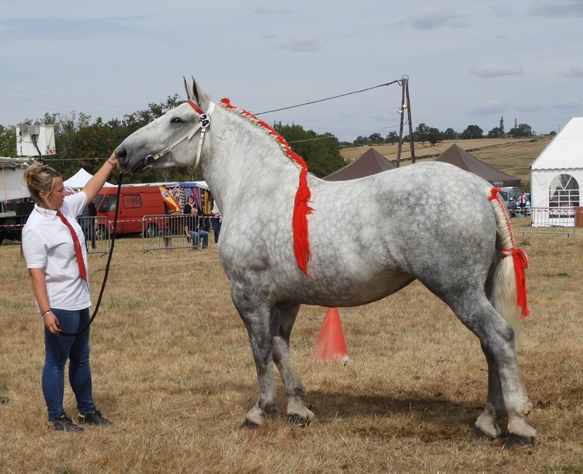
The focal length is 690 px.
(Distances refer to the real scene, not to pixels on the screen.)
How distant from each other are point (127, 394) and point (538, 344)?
4572mm

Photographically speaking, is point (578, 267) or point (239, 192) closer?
point (239, 192)

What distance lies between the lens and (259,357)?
542cm

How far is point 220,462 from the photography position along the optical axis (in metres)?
4.52

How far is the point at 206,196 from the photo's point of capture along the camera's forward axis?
27.3m

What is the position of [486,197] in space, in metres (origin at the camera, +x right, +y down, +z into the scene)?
(1.30, -0.26, 4.62)

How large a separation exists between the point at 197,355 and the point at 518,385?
439 cm

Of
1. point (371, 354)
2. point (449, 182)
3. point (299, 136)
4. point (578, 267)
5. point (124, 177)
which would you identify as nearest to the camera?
point (449, 182)

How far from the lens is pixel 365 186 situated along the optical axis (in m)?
4.91

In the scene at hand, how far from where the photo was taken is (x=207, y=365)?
25.0 feet

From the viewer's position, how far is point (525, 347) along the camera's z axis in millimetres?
7746

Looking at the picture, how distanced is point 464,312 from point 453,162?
81.5 feet

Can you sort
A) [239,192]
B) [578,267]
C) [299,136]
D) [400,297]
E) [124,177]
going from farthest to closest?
[299,136], [124,177], [578,267], [400,297], [239,192]

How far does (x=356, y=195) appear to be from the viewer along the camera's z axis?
193 inches

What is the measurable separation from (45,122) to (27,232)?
2925 inches

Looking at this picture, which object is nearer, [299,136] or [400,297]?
[400,297]

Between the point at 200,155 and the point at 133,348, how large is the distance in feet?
12.0

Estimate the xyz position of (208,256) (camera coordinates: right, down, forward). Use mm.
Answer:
(-2354, 552, 19672)

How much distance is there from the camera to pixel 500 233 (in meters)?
4.66

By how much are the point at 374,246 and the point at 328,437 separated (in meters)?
1.49

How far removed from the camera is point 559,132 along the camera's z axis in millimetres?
30703

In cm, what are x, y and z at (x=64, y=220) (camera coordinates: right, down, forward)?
(-175, -13, 534)

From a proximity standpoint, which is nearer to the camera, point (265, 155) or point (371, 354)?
point (265, 155)
